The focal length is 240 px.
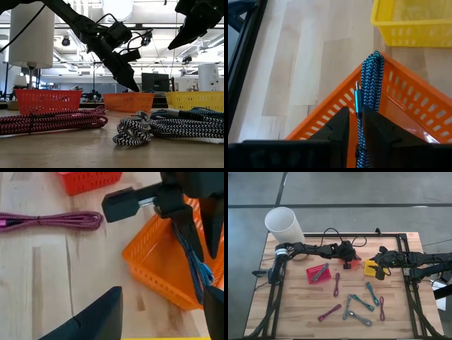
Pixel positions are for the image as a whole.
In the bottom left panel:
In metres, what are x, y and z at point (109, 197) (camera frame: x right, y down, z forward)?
(-0.002, -0.057, 0.237)

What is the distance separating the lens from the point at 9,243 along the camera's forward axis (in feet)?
1.108

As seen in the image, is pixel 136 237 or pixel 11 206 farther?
pixel 11 206

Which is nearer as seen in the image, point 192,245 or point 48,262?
point 192,245

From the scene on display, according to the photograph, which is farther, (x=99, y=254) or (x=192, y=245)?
(x=99, y=254)

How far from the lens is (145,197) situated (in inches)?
9.32

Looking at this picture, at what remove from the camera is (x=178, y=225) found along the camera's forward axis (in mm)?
249

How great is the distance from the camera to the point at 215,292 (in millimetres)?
97

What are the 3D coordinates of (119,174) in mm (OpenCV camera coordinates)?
(12, -129, 384)

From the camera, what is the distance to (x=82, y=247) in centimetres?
33.9

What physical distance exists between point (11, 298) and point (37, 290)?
30 millimetres

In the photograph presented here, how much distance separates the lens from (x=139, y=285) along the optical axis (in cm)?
31.2

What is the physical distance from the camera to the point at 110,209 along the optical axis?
23.4cm

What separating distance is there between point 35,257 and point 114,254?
0.335 feet

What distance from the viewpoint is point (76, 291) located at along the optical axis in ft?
1.003

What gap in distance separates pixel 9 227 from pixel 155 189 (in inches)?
8.19

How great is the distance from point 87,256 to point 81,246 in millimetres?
17

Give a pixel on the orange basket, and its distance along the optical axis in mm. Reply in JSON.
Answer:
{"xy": [162, 263], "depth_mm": 327}
